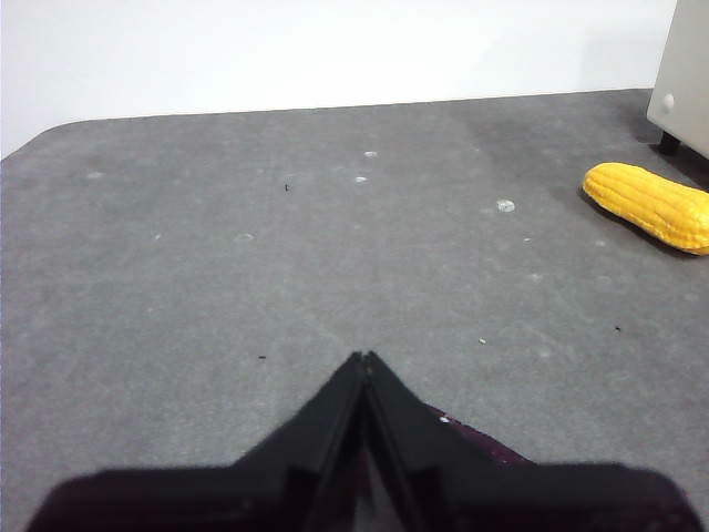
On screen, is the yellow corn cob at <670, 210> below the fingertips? no
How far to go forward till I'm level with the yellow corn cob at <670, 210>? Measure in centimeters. 25.5 cm
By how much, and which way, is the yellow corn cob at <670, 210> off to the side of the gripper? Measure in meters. right: 0.223 m
